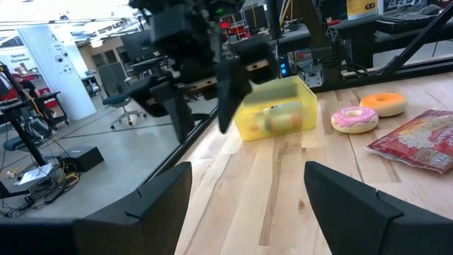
Operator: If the gripper moved left, as seen from its wrist camera, would that carry it toward the pink donut?
Robot: No
Operator: To get the pink donut farther from the gripper, should someone slide it left or right in the camera image?
Robot: Right
